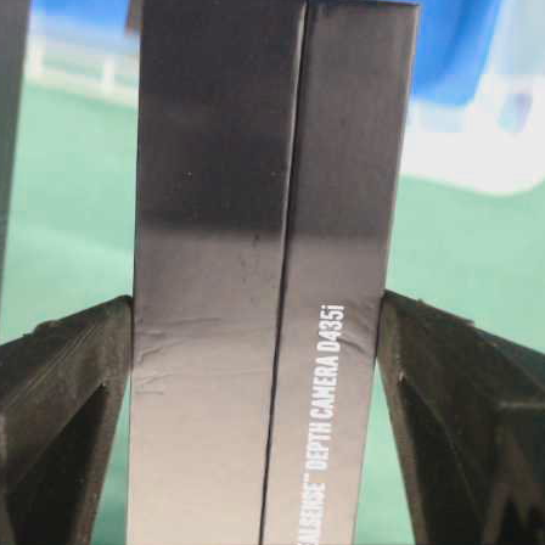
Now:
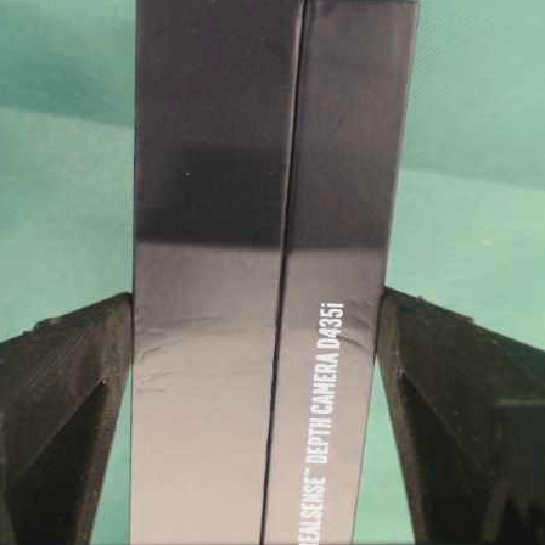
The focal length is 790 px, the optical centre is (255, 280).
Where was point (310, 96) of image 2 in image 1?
moved
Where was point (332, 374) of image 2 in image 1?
moved
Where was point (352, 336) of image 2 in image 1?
moved
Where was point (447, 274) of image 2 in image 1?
hidden
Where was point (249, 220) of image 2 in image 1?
moved
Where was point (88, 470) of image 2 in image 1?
on the gripper
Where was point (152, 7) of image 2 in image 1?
moved
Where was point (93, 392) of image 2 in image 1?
on the gripper
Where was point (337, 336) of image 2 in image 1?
moved
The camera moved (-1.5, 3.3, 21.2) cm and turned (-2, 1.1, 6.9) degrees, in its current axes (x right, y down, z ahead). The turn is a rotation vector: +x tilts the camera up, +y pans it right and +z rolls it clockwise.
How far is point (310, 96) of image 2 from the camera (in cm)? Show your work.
In image 1: it moved, so can't triangulate
Depth by eye: about 13.9 cm
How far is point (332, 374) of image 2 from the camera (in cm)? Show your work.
In image 1: it moved, so can't triangulate
Depth by eye: about 15.9 cm
